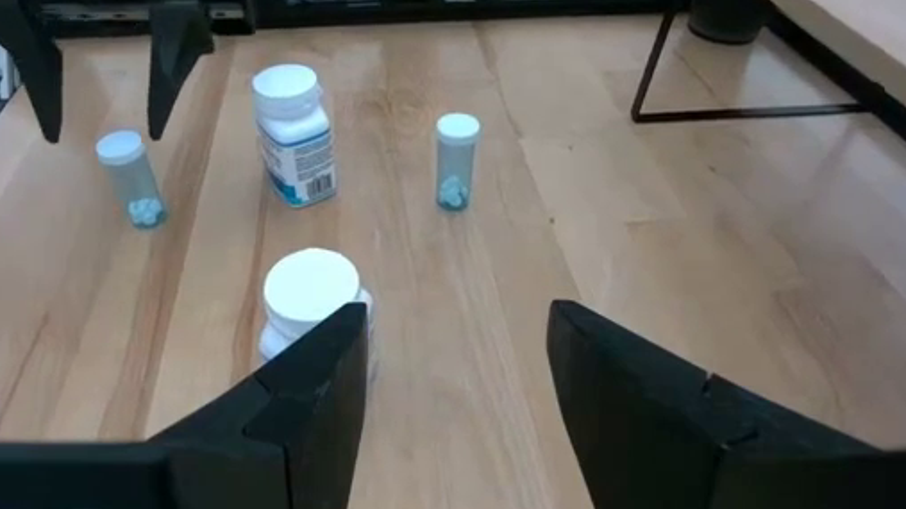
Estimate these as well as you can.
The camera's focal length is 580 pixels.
From the fingertips, the distance to the vial at column 122, row 156 comes to 295 millimeters.
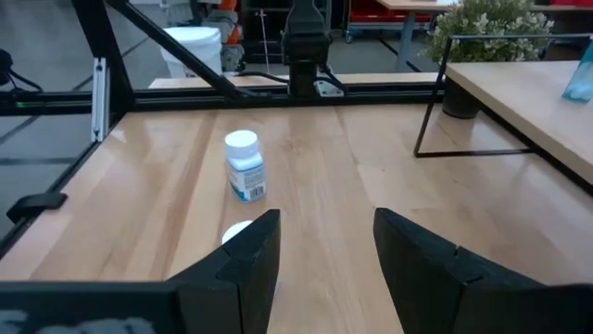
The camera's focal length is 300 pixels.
From the fingertips, the distance to the vial at column 244, row 156 comes to 267 millimeters.
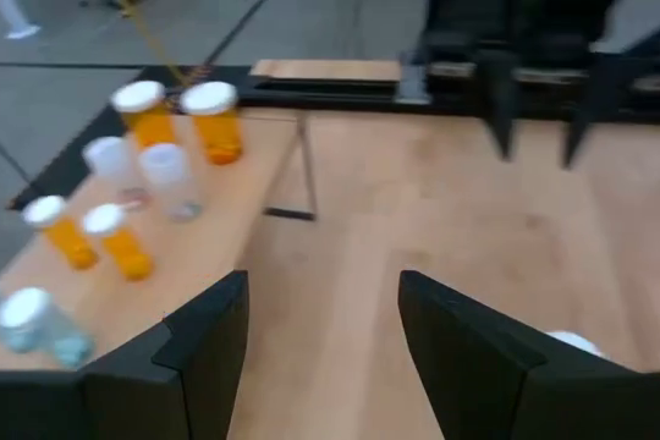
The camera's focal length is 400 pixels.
From the fingertips, the distance to the round cap at column 22, row 309 comes to 198 millimeters.
